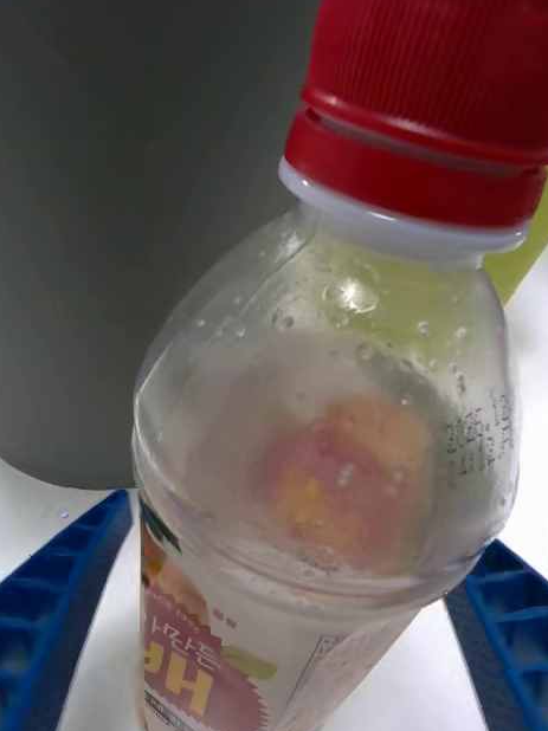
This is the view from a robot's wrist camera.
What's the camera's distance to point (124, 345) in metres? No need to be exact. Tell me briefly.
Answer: Around 0.17 metres.
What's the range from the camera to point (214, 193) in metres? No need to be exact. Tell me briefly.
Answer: I'd estimate 0.14 metres.
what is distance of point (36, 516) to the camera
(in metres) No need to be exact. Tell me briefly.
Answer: 0.22 metres or so.
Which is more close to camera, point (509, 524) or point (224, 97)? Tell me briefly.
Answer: Point (224, 97) is in front.
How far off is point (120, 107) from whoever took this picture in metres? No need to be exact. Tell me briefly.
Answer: Estimated at 0.12 metres.
